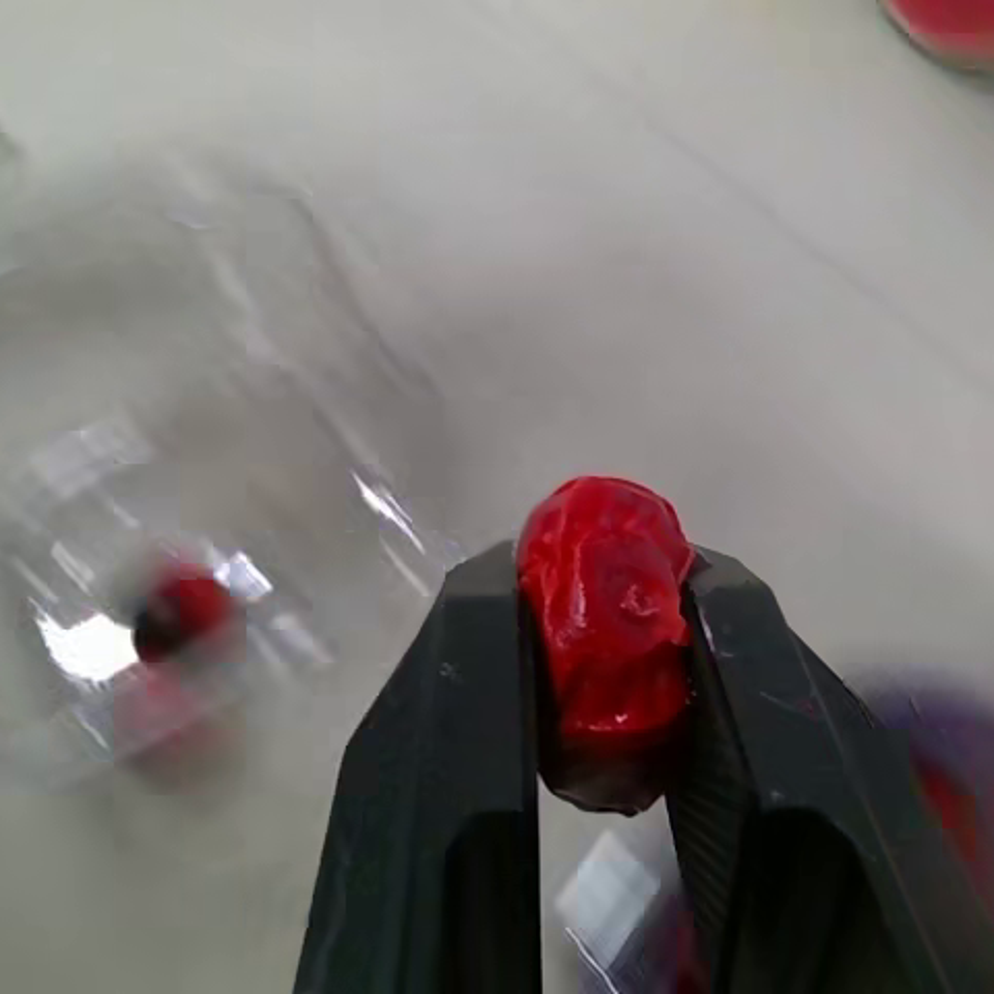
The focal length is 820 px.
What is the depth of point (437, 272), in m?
0.32
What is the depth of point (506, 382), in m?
0.29
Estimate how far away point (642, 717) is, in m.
0.07
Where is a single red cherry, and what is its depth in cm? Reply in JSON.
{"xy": [609, 607], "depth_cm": 7.2}
